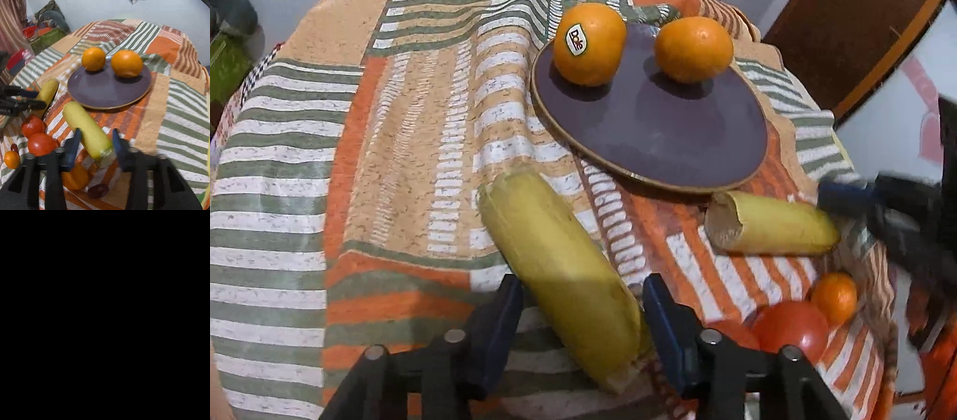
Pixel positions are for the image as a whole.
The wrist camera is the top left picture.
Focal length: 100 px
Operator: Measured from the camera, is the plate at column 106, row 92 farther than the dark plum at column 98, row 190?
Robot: Yes.
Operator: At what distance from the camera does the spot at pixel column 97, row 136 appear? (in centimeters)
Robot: 11.3 cm.
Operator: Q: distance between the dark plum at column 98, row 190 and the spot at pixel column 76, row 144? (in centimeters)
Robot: 6.6 cm.
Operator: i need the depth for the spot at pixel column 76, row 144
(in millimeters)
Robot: 90 mm.
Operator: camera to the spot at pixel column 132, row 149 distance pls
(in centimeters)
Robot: 8.0 cm.
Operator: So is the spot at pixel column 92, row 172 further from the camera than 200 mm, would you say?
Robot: No.
